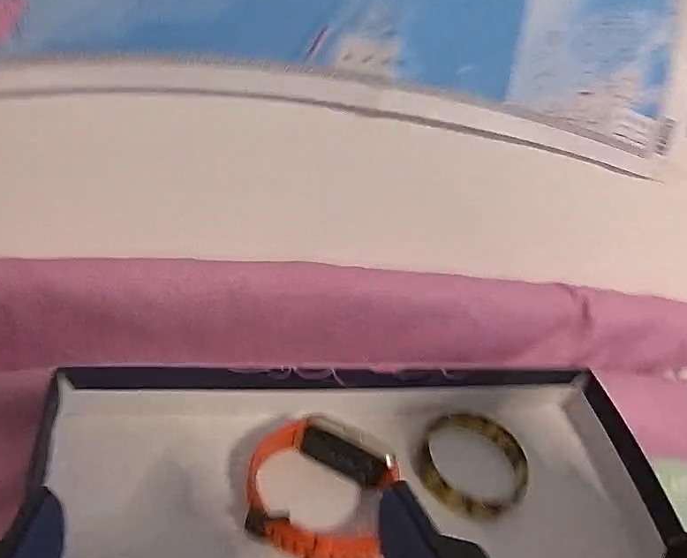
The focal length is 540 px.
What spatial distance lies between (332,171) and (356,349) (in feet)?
0.345

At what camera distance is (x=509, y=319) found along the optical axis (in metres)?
0.352

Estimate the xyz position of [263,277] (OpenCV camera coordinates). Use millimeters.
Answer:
(-44, -1, 299)

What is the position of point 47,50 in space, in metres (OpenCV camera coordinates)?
(-0.133, -0.115, 0.215)

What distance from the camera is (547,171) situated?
0.329m

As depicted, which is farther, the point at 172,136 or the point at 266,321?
the point at 266,321

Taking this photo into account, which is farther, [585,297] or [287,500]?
[585,297]

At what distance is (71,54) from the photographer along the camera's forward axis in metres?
0.220

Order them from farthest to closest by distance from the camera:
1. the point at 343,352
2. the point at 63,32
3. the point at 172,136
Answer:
the point at 343,352
the point at 172,136
the point at 63,32

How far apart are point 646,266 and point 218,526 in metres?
0.382

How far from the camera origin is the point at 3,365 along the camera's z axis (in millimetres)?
258

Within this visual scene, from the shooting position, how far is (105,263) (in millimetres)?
274

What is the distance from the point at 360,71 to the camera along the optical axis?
0.877 ft

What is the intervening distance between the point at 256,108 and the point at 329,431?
6.30 inches

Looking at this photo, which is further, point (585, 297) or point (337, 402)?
point (585, 297)

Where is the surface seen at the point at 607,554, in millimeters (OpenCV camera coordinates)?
(146, 132, 233)

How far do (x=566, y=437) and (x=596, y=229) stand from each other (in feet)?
0.502

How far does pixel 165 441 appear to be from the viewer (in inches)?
8.84

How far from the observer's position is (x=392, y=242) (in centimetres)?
32.7

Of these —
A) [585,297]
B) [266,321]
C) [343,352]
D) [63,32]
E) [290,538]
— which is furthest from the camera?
[585,297]

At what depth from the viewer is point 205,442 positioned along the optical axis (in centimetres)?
23.0

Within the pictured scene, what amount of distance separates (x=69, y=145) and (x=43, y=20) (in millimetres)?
67

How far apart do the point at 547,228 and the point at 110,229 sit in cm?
27.5
